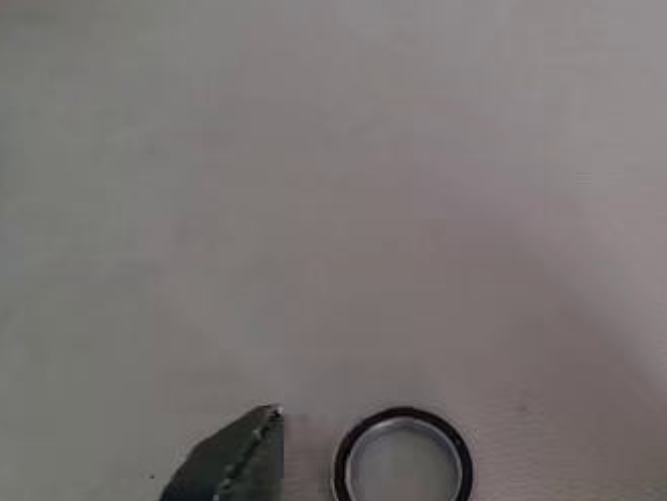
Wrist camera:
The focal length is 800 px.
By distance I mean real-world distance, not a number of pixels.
<question>What's the as-the-crow-flies distance from point (536, 272) to point (390, 47)? Round it. Say it as you would aloud.</question>
<answer>Two inches.</answer>
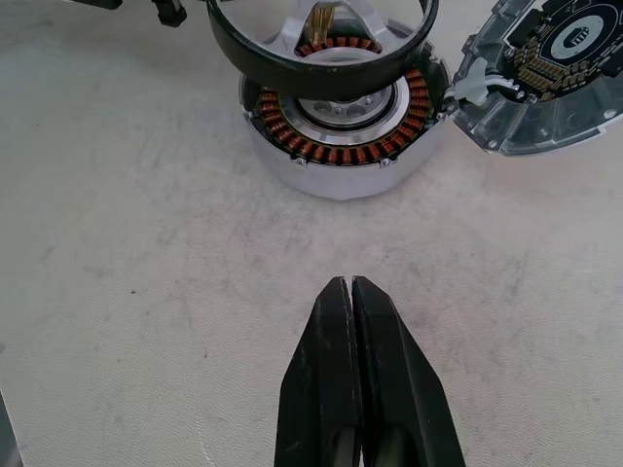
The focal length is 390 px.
<question>What's the as-the-crow-flies distance from point (245, 312) to the motor housing at (341, 137)? Round it. Say it as you would aloud.</question>
<answer>Three inches.</answer>
